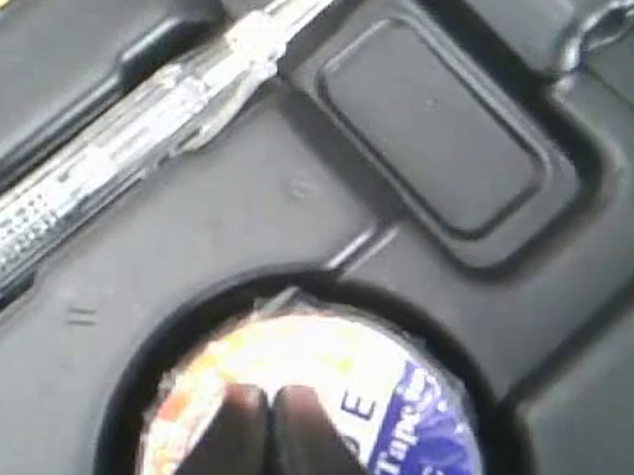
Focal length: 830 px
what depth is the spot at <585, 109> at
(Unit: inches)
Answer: About 5.3 in.
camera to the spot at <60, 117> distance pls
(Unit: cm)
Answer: About 12.2 cm.
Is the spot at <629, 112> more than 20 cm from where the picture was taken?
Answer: Nope.
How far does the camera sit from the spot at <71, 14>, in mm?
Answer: About 125 mm.
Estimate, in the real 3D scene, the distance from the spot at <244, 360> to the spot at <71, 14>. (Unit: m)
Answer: About 0.059 m.
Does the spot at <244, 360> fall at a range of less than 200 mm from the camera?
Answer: Yep.
